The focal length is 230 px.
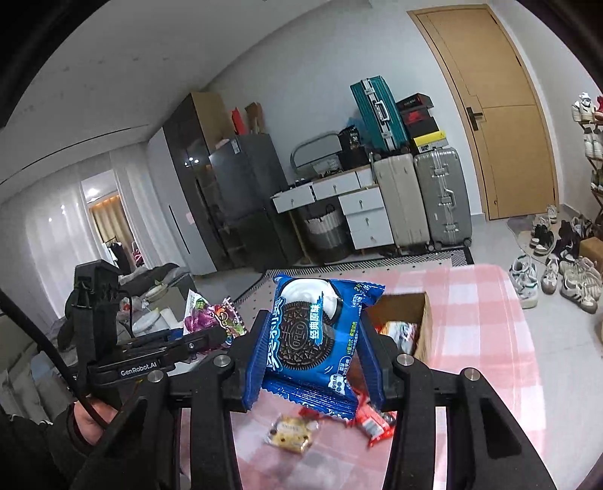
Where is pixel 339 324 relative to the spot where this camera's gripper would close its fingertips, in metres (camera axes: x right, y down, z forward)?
(0.013, -0.004, -0.019)

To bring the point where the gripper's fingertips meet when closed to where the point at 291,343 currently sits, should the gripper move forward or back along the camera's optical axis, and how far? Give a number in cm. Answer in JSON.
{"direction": "back", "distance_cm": 2.2}

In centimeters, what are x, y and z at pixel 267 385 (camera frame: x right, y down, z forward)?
(-2.3, 6.5, 10.4)

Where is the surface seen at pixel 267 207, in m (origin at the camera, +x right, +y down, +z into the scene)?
(-0.519, -0.604, 2.627)

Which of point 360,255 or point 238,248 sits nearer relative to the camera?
point 360,255

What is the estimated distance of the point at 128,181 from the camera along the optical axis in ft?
10.093

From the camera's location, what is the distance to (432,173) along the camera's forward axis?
1657 millimetres

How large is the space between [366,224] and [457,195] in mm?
900

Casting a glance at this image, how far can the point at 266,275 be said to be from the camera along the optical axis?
2.887m

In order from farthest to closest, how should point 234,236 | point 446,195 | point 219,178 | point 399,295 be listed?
point 234,236
point 219,178
point 446,195
point 399,295

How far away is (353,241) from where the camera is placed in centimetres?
227.7

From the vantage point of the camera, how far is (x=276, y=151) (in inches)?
114.90

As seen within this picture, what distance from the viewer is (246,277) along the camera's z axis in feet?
10.206

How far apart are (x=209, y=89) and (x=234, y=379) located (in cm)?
439.9

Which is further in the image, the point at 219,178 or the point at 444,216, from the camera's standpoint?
the point at 219,178

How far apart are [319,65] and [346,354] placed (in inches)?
125.96

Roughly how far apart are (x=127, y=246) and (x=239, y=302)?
11.752 feet

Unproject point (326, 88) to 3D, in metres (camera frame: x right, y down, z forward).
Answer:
(0.182, -2.081, 2.260)

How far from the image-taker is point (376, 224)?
208.4 centimetres

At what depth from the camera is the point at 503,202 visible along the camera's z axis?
189.7 cm

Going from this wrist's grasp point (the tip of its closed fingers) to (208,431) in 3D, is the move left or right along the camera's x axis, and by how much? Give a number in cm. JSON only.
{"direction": "left", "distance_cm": 2.9}

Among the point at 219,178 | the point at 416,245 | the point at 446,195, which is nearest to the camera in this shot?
the point at 446,195

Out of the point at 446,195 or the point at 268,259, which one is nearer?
the point at 446,195

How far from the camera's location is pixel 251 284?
279.6 centimetres

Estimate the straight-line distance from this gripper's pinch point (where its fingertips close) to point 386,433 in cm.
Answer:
29.6

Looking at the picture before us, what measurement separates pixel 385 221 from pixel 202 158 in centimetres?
260.2

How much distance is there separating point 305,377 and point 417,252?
2084mm
